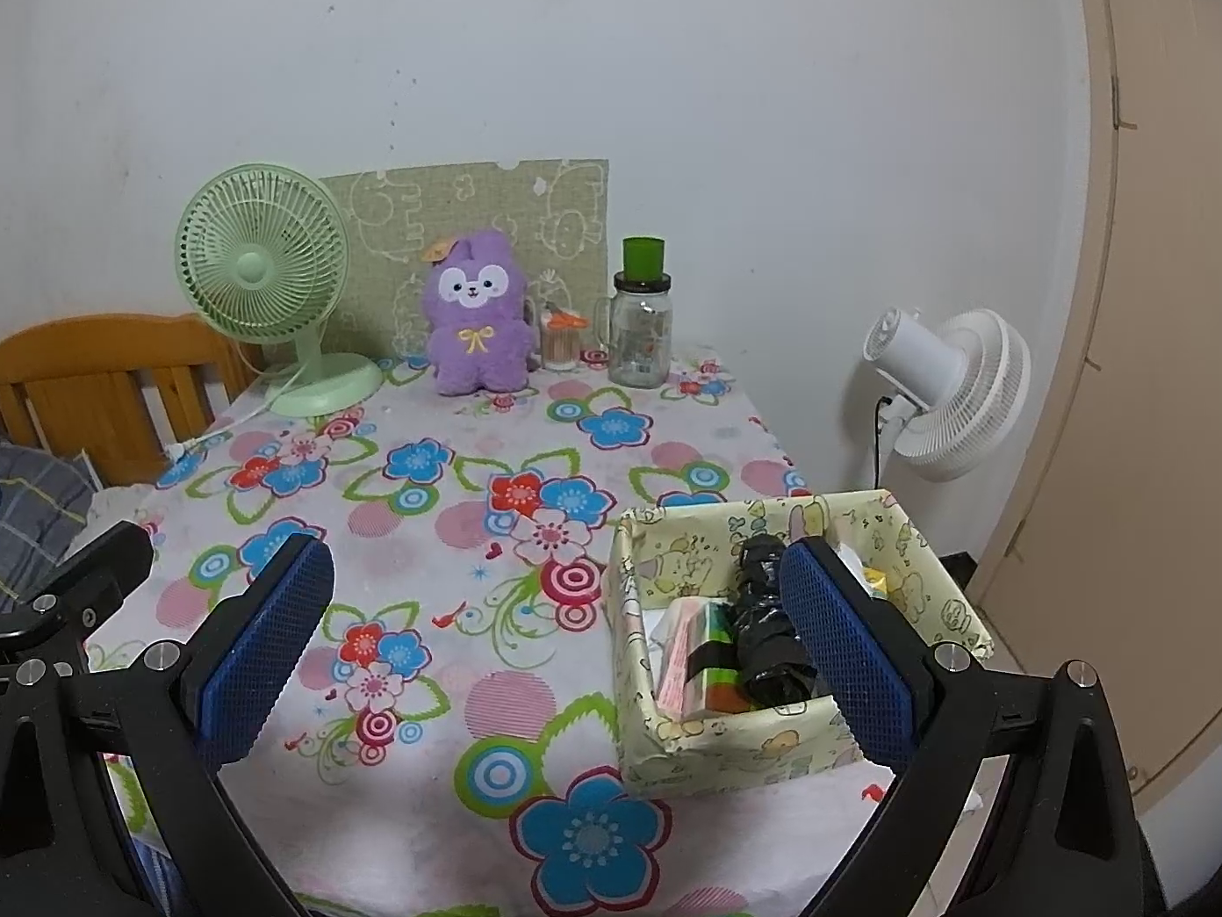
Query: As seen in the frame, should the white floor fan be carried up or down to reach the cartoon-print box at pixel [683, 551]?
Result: down
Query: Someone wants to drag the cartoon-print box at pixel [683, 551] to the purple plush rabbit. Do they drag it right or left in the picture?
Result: left
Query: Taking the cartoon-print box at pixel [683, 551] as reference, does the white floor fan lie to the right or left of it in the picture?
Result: right
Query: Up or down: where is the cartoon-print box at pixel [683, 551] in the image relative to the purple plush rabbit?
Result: down
